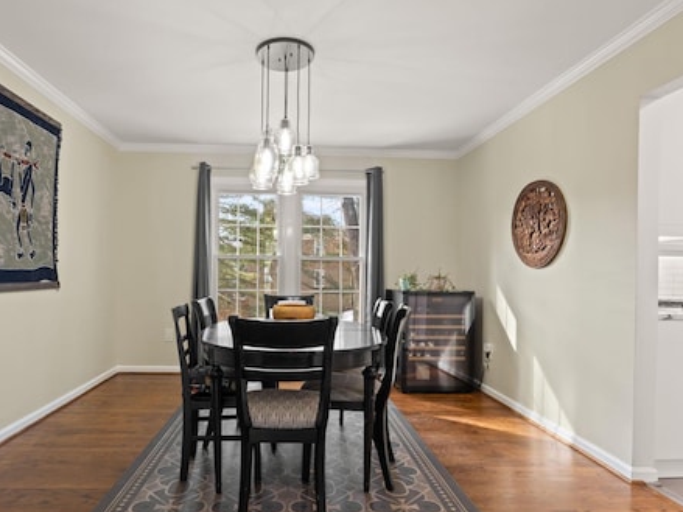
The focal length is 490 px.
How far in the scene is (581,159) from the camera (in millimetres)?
3449

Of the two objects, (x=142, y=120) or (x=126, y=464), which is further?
(x=142, y=120)

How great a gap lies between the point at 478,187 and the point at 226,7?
3.34 m

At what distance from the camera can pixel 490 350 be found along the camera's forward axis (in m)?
4.79

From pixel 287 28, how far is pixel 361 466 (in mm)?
2570

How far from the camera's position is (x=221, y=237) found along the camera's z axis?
17.8 ft

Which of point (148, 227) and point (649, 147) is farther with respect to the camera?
point (148, 227)

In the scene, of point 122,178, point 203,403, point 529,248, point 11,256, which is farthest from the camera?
point 122,178

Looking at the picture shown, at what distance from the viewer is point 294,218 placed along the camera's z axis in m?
5.51

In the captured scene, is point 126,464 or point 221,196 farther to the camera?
point 221,196

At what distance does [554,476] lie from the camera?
284 centimetres

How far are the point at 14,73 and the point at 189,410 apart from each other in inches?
102

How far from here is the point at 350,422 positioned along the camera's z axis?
3649 millimetres

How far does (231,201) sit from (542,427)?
375cm

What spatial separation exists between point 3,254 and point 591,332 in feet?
12.7

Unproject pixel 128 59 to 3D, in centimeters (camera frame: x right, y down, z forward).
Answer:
(-142, -130, 318)

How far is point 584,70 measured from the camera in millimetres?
3407

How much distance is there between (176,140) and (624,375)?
4458mm

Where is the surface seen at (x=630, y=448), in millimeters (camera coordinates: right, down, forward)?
(1612, 1090, 2850)

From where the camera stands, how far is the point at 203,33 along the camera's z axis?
9.30 ft

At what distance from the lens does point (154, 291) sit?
17.0 feet

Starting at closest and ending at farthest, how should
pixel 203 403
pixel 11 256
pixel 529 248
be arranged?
pixel 203 403 → pixel 11 256 → pixel 529 248

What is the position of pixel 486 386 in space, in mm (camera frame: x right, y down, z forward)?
(1392, 1283, 4841)
